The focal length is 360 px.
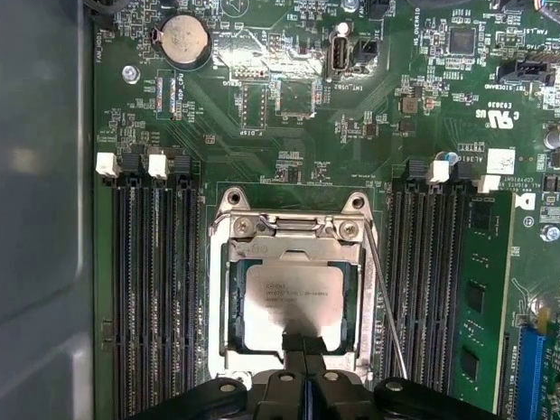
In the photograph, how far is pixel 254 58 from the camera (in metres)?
0.16

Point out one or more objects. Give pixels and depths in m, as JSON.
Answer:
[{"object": "socket", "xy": [218, 291], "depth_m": 0.164}, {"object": "cpu", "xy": [291, 301], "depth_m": 0.159}, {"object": "green memory stick", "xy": [472, 291], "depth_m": 0.152}]

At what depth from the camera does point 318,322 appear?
0.16 meters

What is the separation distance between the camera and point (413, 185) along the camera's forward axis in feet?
0.49

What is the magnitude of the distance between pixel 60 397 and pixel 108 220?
0.254 ft

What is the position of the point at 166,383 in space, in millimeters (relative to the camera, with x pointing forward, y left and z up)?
(166, 53, -82)

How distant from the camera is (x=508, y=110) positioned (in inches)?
6.47

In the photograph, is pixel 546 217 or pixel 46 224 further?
pixel 546 217

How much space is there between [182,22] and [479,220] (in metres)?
0.15

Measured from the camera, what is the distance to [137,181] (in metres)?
0.15

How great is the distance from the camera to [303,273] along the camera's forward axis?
15.8 centimetres

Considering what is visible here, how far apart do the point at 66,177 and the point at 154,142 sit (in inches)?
1.50

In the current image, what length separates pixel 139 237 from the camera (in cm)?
16.0

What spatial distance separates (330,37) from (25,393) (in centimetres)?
18.5

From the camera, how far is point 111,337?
16.4 centimetres

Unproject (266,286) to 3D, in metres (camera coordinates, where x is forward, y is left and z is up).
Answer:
(0.159, 0.006, -0.034)

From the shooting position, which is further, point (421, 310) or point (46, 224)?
point (421, 310)
